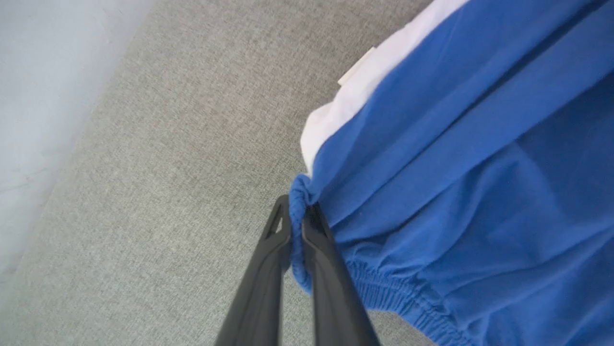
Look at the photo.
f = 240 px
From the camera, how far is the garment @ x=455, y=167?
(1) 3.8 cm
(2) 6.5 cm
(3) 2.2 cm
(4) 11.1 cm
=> (4) 11.1 cm
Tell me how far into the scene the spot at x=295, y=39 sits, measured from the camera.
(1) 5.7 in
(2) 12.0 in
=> (1) 5.7 in
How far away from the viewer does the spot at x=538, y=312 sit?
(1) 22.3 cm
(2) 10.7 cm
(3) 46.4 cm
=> (2) 10.7 cm
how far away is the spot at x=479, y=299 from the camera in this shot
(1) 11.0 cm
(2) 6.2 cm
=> (1) 11.0 cm
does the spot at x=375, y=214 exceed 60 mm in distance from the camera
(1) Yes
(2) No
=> (1) Yes
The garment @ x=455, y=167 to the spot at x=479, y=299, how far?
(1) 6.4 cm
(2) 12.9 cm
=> (1) 6.4 cm
